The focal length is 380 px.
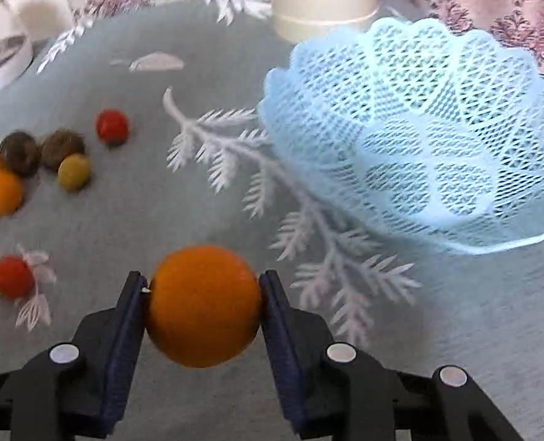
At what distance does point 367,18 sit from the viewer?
35.0 cm

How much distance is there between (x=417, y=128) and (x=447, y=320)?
0.147m

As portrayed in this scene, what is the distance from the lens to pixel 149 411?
155 millimetres

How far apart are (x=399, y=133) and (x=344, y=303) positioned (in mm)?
137

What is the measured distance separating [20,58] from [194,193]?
41.6cm

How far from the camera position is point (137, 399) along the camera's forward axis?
15.9 cm

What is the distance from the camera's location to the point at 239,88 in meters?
0.319

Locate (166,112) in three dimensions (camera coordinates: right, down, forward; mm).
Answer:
(-89, -92, 306)

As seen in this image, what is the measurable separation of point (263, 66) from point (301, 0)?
0.275ft

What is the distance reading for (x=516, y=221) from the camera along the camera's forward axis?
187 mm

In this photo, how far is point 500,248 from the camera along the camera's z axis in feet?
0.568

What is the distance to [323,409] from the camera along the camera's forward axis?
68mm

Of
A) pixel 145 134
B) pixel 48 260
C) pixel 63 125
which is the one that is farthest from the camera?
pixel 63 125

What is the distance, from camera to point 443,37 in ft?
0.841

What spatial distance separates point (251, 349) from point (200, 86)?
24.5cm

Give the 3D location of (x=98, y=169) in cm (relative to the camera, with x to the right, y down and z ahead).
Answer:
(-13.5, -3.9, 27.3)

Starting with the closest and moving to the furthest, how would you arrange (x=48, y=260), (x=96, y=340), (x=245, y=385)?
(x=96, y=340) < (x=245, y=385) < (x=48, y=260)

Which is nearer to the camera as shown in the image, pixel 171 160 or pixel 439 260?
pixel 439 260

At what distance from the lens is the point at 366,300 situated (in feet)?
0.608

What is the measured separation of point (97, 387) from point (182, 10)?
0.524 meters

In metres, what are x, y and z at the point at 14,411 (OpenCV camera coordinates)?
(-0.044, 0.037, 0.051)

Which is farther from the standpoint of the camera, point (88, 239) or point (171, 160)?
point (171, 160)

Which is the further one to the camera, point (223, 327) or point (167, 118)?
point (167, 118)
